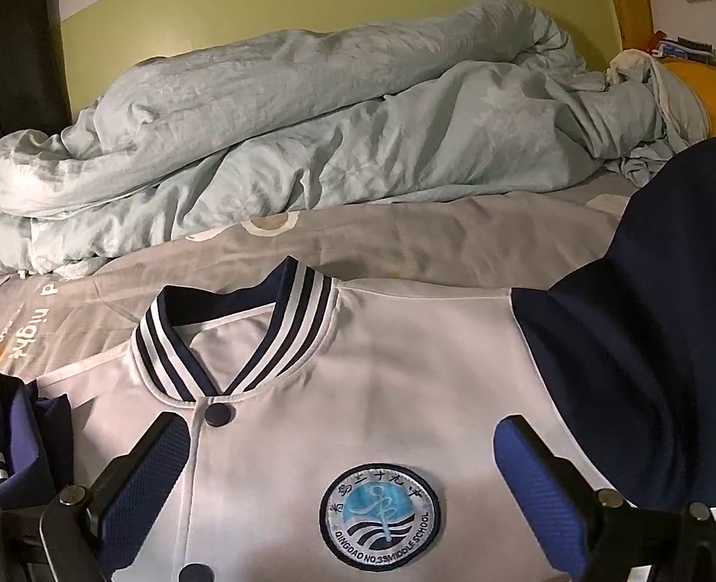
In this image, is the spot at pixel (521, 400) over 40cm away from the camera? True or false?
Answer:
false
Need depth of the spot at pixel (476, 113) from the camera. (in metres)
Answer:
0.428m
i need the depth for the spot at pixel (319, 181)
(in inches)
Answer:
17.0in
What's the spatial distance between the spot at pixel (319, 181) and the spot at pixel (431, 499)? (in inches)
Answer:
14.4in
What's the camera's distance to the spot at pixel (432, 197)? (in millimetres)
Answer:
439mm
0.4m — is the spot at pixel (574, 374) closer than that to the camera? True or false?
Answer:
true
